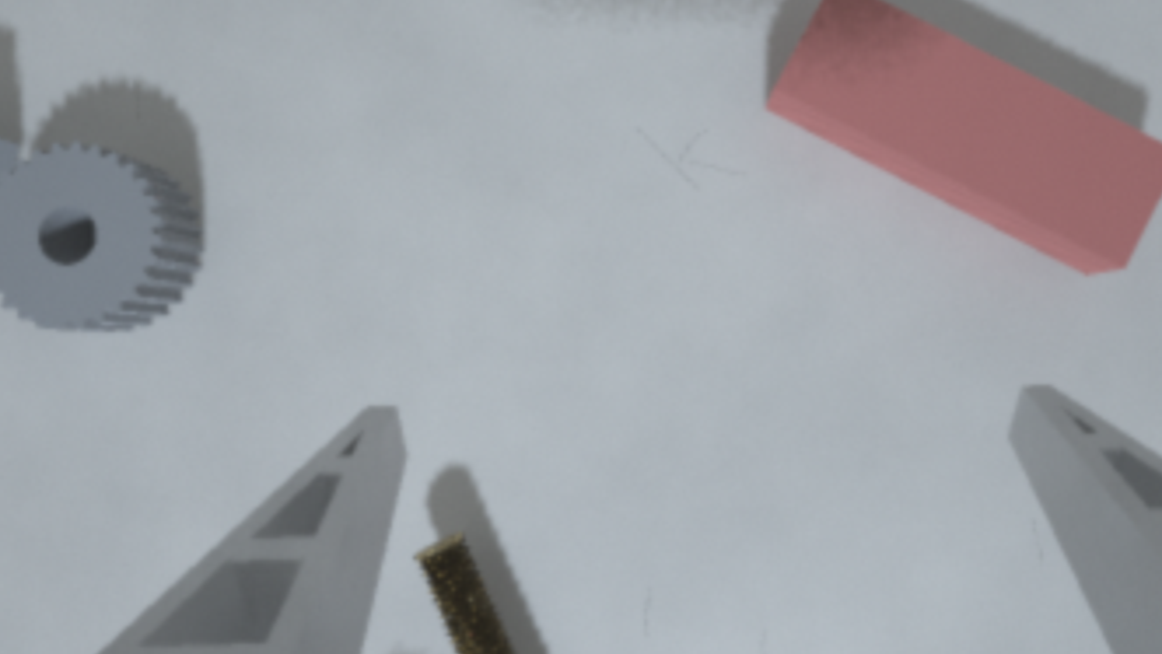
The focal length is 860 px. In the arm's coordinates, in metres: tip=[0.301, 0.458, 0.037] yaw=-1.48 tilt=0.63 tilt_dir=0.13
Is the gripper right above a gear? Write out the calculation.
Gear: at (57, 232)
Where the gripper would land if it went straight down: (685, 389)
Offset right in the image ≈ -0.137 m
Offset up in the image ≈ 0.039 m
Image right, in the arm's axes = (cos(yaw), sin(yaw)) = (cos(-1.48), sin(-1.48)) = (0.091, -0.996)
Image up, in the arm's axes = (-sin(yaw), cos(yaw)) = (0.996, 0.091)
Move = offset right × image right + offset up × image up = -0.137 × (0.091, -0.996) + 0.039 × (0.996, 0.091) = (0.026, 0.140) m
Goal = tip + move = (0.301, 0.458) + (0.026, 0.140) = (0.327, 0.598) m
Distance to move = √(0.026² + 0.140²) = 0.142 m
Lined up (within 0.02 m)? 0.142 ≥ 0.02, so no
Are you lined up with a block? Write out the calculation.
Block: at (974, 131)
Where the gripper would land if it went straight down: (685, 389)
Offset right in the image ≈ 0.063 m
Offset up in the image ≈ 0.053 m
Image right, in the arm's axes = (cos(yaw), sin(yaw)) = (cos(-1.48), sin(-1.48)) = (0.091, -0.996)
Image up, in the arm's axes = (-sin(yaw), cos(yaw)) = (0.996, 0.091)
Move = offset right × image right + offset up × image up = 0.063 × (0.091, -0.996) + 0.053 × (0.996, 0.091) = (0.059, -0.058) m
Goal = tip + move = (0.301, 0.458) + (0.059, -0.058) = (0.360, 0.400) m
Distance to move = √(0.059² + (-0.058)²) = 0.083 m
Lined up (within 0.02 m)? 0.083 ≥ 0.02, so no
